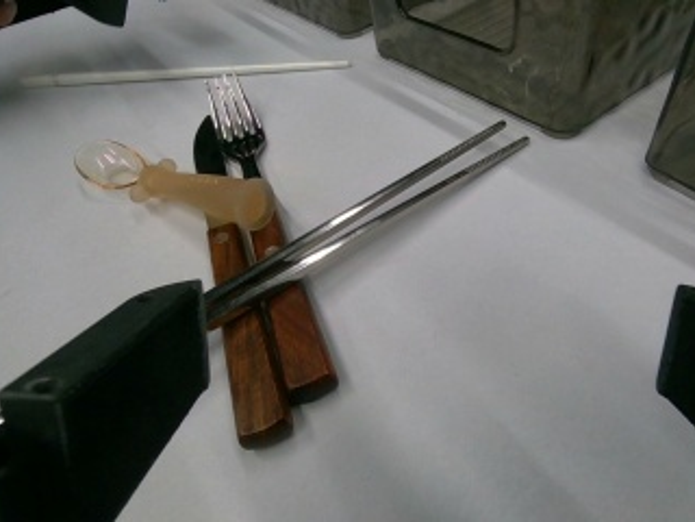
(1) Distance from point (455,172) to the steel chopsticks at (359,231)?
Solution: Roughly 55 mm
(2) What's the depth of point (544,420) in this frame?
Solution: Roughly 130 mm
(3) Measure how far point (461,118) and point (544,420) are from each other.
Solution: Roughly 158 mm
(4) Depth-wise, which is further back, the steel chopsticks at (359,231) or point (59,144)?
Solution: Point (59,144)
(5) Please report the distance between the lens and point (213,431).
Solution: Roughly 149 mm
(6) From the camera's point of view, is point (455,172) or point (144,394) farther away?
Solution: Point (455,172)
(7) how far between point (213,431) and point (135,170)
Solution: Roughly 156 mm
